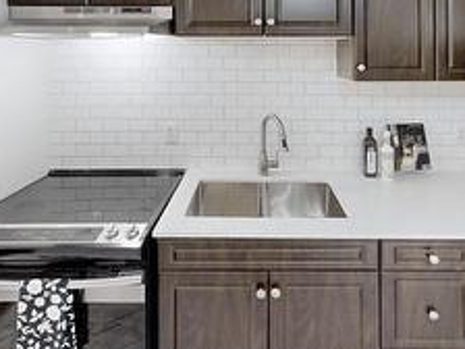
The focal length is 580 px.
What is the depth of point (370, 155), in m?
3.055
